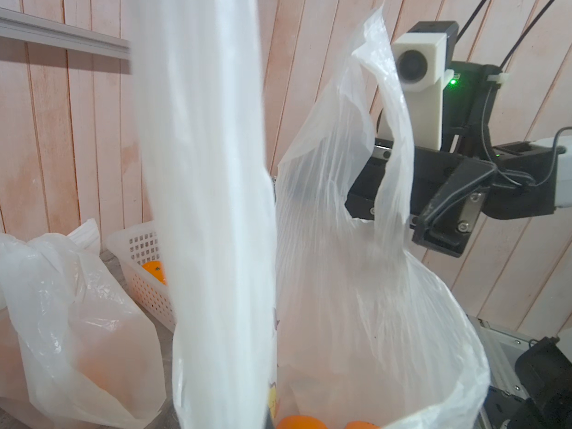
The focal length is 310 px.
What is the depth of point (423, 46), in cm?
19.8
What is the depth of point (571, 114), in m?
0.544
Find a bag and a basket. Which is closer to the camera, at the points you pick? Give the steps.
Bag: at (59, 350), depth: about 26.4 cm
Basket: at (133, 244), depth: about 53.0 cm
Compare the depths: 26.4 < 53.0
Closer to the camera: bag
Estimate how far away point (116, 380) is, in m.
0.310
